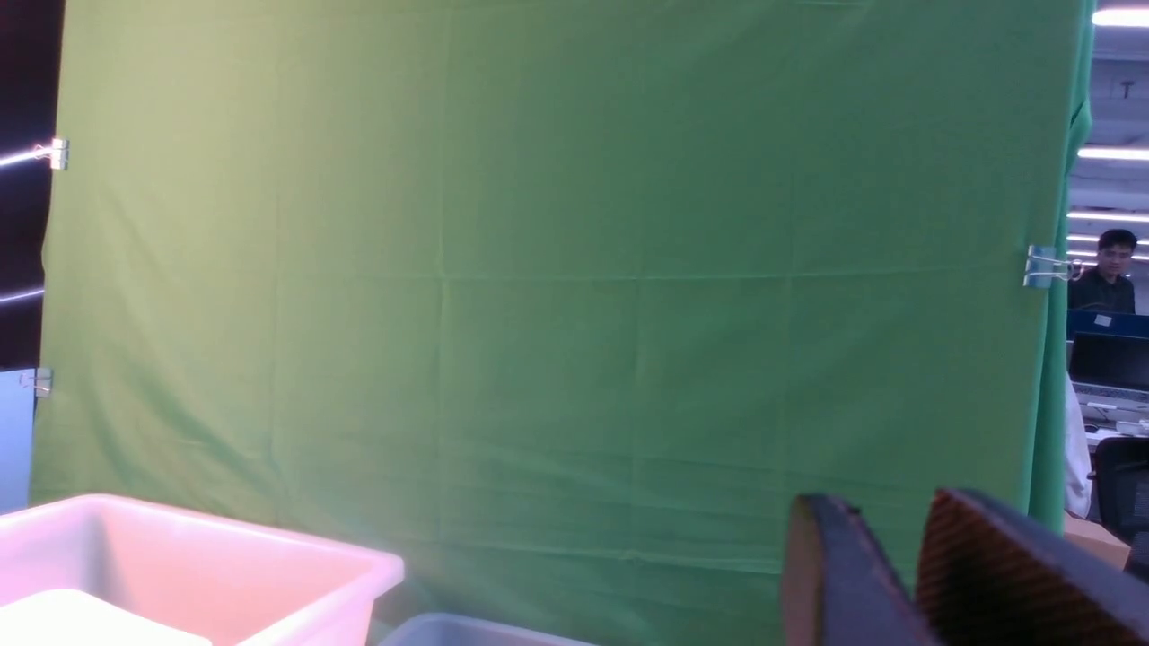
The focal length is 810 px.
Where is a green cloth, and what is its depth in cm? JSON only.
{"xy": [556, 270], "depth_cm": 71.6}
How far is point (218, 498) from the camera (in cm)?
85.2
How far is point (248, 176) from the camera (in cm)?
81.6
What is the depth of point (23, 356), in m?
0.95
